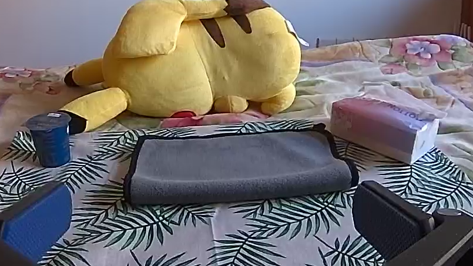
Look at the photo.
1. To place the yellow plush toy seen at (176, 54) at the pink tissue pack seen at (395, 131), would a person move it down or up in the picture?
down
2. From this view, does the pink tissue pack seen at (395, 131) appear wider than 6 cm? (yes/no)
yes
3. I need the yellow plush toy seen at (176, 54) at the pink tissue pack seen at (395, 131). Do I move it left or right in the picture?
right
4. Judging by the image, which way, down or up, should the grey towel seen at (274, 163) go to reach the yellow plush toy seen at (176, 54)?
up
